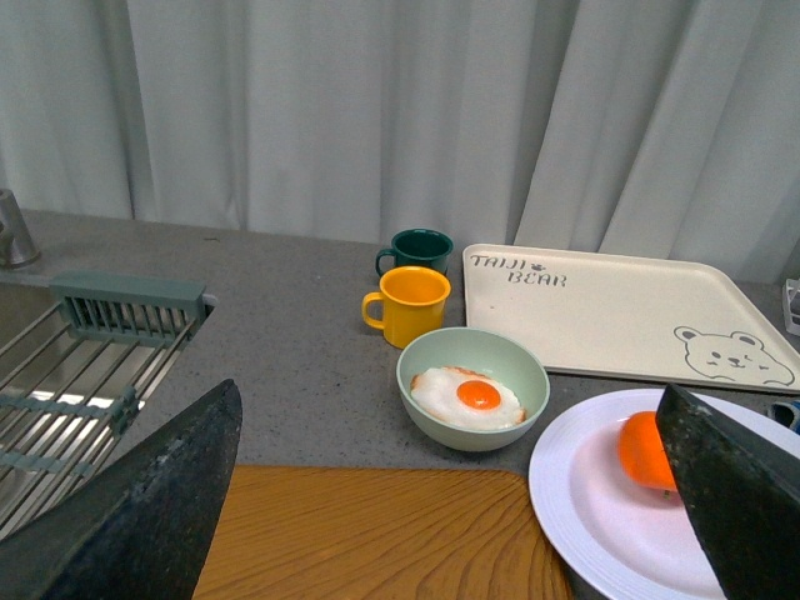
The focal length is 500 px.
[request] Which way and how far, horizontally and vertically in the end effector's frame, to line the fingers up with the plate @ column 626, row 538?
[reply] right by 160mm; down by 267mm
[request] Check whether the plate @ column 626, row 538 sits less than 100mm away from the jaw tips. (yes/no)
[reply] no
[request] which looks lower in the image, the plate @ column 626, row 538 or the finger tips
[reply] the plate @ column 626, row 538
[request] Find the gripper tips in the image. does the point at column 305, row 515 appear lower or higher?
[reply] lower
